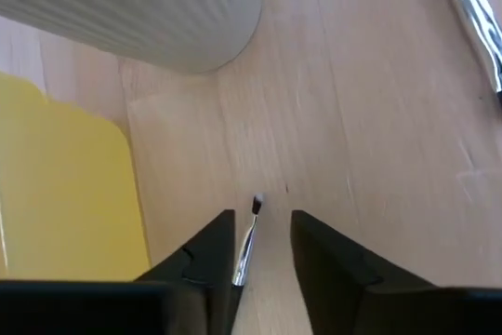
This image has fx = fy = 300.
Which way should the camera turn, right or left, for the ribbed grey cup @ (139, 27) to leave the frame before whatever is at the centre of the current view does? right
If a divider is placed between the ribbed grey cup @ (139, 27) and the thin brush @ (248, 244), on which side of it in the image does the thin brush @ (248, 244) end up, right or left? right
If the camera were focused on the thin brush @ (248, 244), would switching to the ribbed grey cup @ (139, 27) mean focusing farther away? no
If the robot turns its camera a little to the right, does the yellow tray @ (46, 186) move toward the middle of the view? no
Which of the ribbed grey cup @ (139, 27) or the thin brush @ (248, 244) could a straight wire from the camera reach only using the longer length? the thin brush
